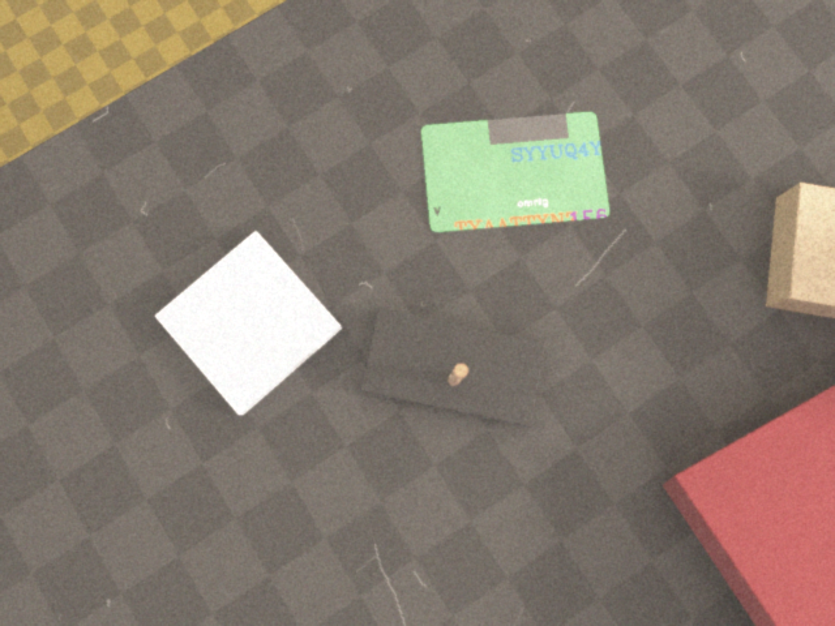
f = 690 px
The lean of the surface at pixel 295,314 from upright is 90 deg.
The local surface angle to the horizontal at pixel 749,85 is 0 deg.
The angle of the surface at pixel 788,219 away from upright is 0 deg.
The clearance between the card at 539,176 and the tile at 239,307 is 6.3 cm.
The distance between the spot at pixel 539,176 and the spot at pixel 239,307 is 15.5 cm.
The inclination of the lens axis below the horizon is 81 deg.
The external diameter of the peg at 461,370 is 0.5 cm.
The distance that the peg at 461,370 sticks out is 5.5 cm.
